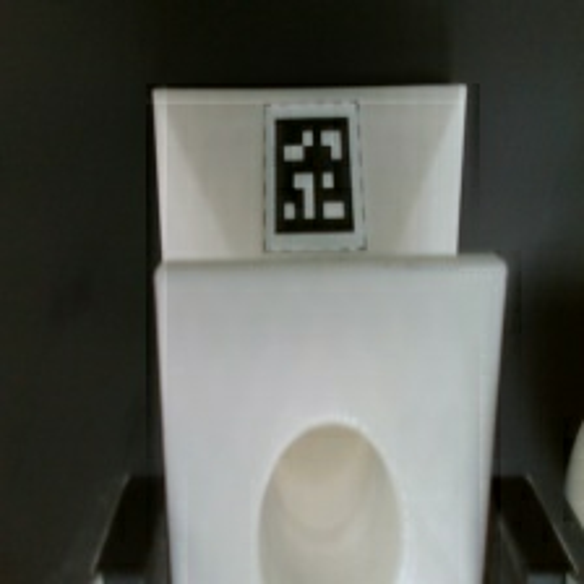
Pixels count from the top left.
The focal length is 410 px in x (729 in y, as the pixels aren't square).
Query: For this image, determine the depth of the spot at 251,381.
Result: 6.5 cm
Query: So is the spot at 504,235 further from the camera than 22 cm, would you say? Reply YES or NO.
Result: NO
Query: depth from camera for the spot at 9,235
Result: 12.7 cm
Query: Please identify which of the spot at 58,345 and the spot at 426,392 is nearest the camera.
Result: the spot at 426,392
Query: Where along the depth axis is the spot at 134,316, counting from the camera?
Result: 13.2 cm
